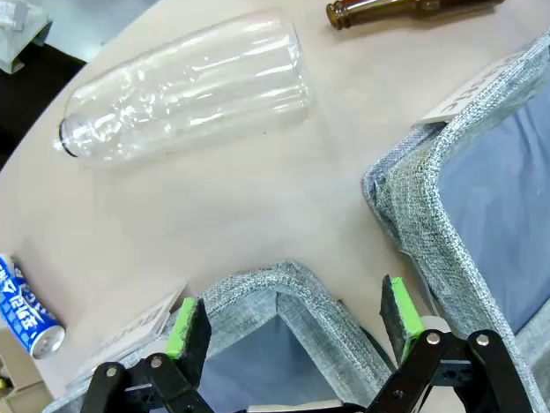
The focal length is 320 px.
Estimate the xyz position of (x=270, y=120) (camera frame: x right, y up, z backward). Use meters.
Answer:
(-0.004, 0.073, -0.264)

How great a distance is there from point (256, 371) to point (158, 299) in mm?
107

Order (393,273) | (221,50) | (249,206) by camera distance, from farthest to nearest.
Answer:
(249,206) → (393,273) → (221,50)

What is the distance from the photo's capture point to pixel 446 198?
22.8cm

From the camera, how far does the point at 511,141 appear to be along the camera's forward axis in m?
0.222

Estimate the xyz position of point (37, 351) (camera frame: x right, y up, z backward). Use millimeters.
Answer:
(-250, -151, -244)

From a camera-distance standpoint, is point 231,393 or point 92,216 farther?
point 92,216

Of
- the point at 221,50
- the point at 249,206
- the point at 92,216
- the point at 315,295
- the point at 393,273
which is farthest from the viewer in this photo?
the point at 92,216

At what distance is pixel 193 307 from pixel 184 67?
0.165 metres

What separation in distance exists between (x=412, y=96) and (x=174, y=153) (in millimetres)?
215

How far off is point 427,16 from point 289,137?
0.586 feet

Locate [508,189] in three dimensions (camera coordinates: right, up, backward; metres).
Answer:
(0.196, 0.015, -0.219)

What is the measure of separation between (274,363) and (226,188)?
0.490 ft

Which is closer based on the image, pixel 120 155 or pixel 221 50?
pixel 221 50

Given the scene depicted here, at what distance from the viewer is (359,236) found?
0.242 meters

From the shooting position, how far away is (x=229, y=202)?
263 mm

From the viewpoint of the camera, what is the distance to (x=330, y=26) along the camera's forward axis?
26.4 cm

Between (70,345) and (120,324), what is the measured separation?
0.086 metres

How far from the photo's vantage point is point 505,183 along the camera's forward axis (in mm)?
220

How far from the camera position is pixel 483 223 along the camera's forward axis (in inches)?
8.67

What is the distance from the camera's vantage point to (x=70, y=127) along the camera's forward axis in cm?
22.7

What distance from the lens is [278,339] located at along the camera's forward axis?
23.9 cm

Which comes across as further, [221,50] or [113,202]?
[113,202]
